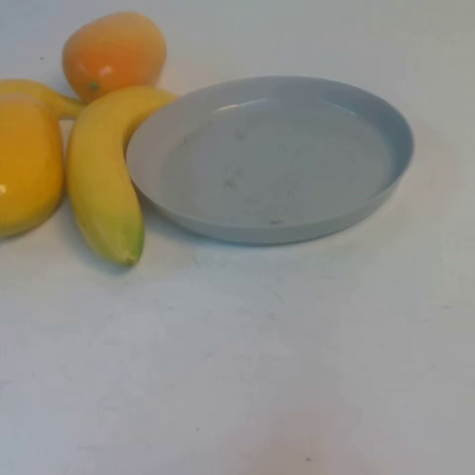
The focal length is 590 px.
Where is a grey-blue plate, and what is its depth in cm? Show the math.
Location: (390, 163)
Edges: (128, 160), (411, 160)
Apparent span = 411 - 128 = 283 px
Real span ~ 16.5 cm
Depth = focal length * real span / apparent span = 590 * 16.5 / 283 = 34.4 cm
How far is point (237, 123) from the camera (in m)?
0.401
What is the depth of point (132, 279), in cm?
30.1
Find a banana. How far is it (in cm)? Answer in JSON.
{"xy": [98, 177], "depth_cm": 31.7}
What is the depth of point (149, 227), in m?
0.331
